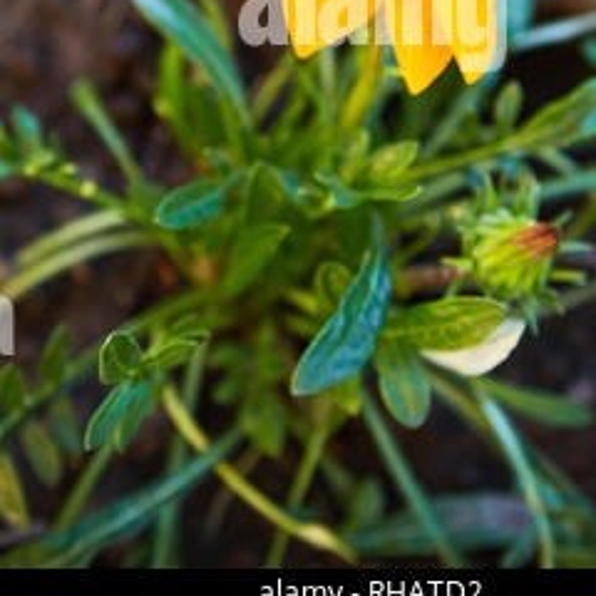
The range from the camera to the flower stem at (249, 490) is thirty-two centimetres.
